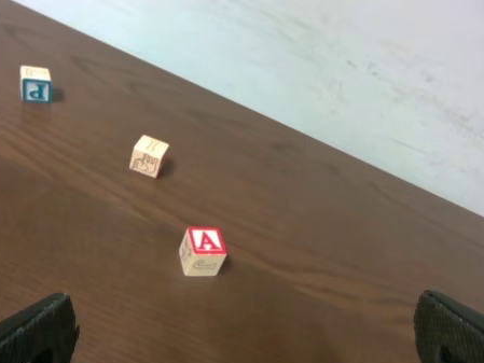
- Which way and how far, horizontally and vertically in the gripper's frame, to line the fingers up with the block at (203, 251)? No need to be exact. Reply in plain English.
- Move the gripper 3 centimeters left and 9 centimeters down.
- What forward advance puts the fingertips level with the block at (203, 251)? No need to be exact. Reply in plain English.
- Around 17 centimeters forward.
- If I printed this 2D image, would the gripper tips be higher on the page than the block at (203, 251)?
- No.
